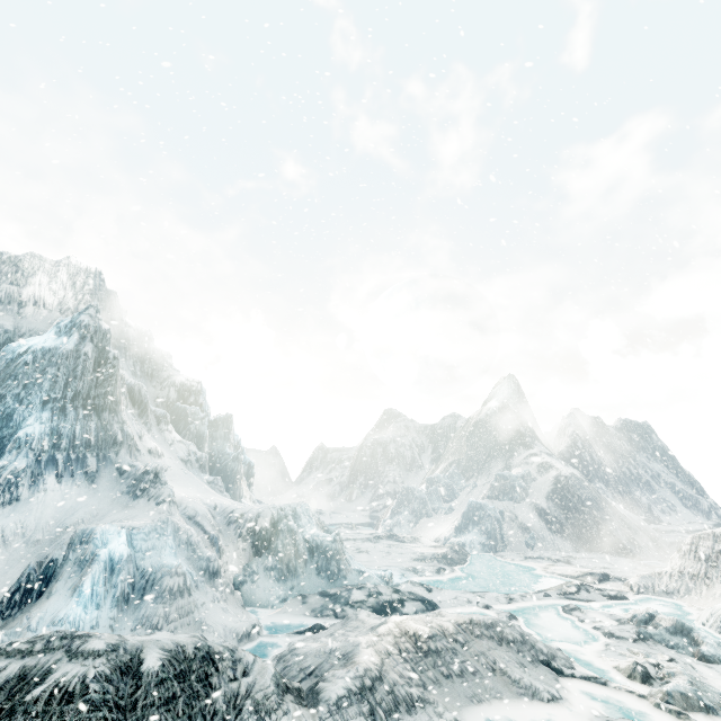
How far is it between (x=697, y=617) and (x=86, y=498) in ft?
122

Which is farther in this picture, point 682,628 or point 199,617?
point 682,628

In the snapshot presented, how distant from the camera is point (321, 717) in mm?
9242

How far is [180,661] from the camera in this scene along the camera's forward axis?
895 centimetres

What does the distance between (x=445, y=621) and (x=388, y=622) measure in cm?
281

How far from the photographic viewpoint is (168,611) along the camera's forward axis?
48.6 feet

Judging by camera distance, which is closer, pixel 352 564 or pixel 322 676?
pixel 322 676

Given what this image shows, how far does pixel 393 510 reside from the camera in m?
60.7

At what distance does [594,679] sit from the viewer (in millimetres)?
13625

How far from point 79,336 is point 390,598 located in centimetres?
2801

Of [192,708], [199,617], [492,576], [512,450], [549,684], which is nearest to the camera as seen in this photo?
[192,708]

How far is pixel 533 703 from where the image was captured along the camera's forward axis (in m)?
12.0

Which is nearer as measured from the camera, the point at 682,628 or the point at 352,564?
the point at 682,628

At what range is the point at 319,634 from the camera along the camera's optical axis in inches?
650

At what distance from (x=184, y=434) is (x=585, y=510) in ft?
172

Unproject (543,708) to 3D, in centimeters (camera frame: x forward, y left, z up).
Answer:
(1188, -603, -1146)

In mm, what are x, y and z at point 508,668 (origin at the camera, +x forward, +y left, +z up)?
(13367, -5493, -11425)

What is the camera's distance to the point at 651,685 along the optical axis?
13422 mm

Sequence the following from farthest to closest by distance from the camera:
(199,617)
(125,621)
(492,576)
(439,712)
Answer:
(492,576) > (199,617) > (125,621) > (439,712)

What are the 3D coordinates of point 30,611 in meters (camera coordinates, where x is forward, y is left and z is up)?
(13.80, 12.61, -9.59)

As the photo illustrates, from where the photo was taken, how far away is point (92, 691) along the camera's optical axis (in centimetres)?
743

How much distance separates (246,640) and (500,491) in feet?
159

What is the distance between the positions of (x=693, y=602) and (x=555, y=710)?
73.9 feet
